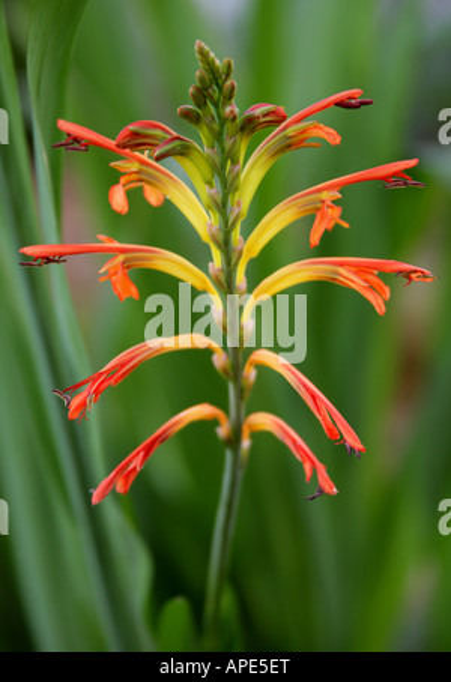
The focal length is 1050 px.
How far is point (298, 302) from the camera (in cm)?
39.4
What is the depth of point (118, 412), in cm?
40.0
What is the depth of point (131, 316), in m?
0.393
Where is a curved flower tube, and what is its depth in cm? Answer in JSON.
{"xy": [128, 263], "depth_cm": 26.6}
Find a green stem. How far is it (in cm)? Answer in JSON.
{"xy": [236, 421], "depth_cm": 27.3}
